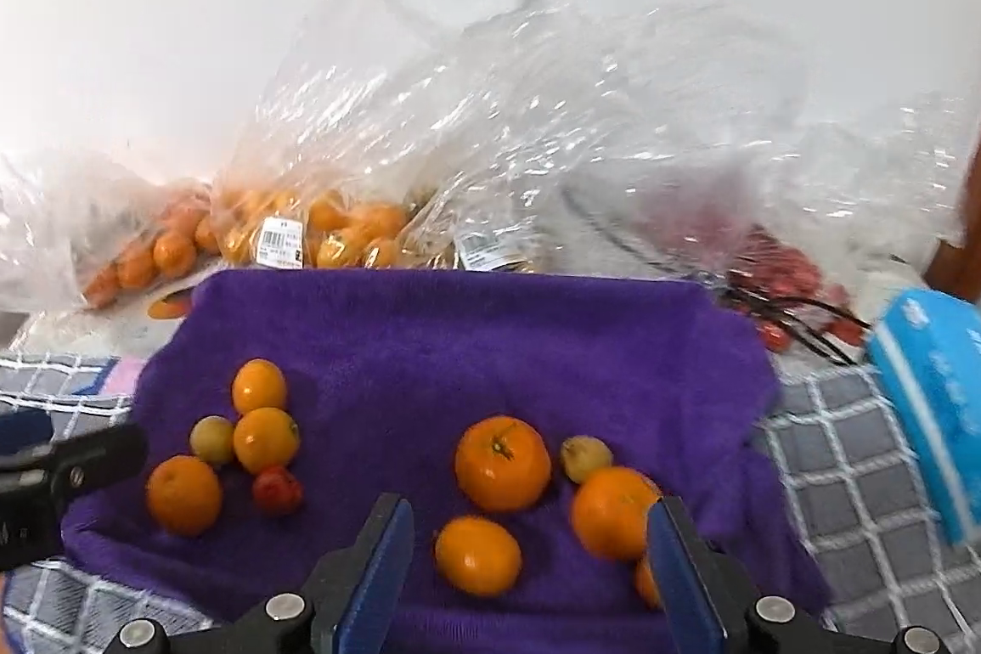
Prompt: To help someone find the round orange citrus fruits, should I tell them to look right of the pale blue tissue pack in the image?
Response: No.

Prompt: Suppose a hand passes sideways just in front of the lens, blocking the round orange citrus fruits earlier than the pale blue tissue pack. From which side, left or right, did it enter?
Response: Left.

